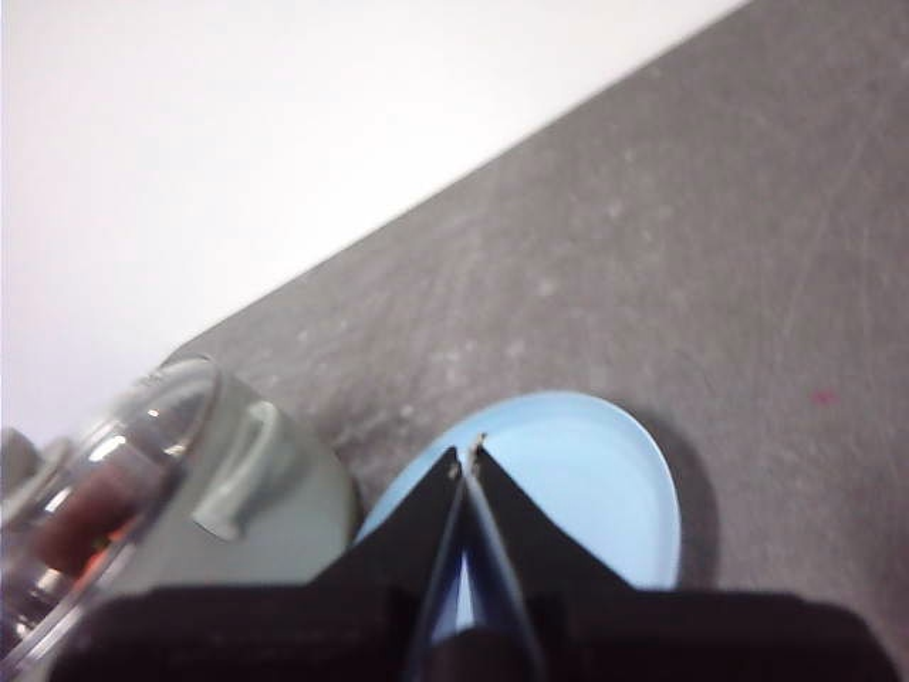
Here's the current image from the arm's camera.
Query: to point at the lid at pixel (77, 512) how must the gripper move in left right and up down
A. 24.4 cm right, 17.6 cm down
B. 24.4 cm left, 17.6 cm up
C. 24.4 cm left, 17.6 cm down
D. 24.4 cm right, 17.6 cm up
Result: C
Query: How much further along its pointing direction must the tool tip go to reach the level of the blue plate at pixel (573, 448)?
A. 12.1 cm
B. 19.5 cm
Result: B
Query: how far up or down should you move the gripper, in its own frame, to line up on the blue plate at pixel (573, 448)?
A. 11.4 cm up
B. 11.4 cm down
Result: B
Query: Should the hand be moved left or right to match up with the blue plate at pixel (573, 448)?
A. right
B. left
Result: A
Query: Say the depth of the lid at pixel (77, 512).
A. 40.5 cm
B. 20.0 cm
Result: A
